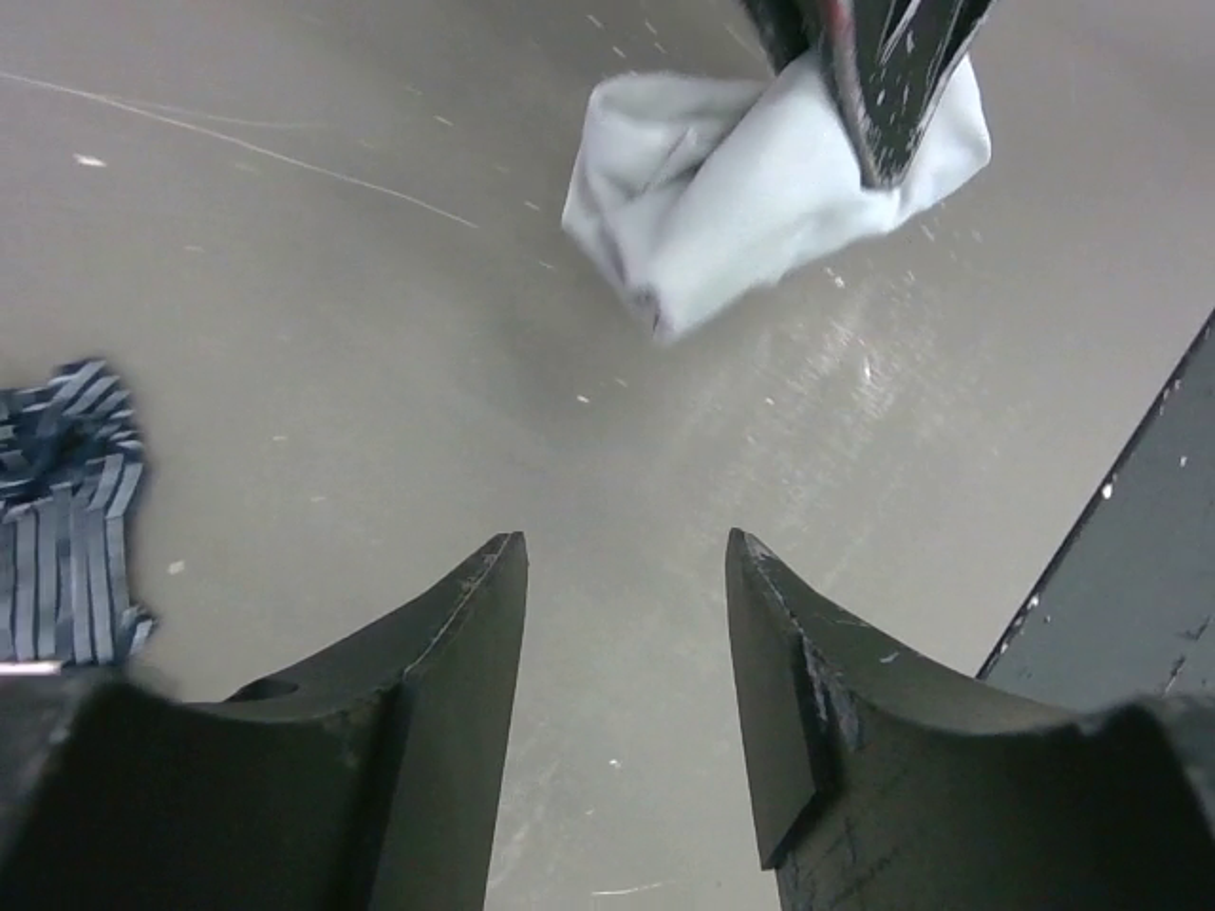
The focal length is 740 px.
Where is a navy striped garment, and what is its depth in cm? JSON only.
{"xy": [69, 435], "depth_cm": 26.3}
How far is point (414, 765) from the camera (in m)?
0.075
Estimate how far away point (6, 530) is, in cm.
26.1
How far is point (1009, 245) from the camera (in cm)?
29.5
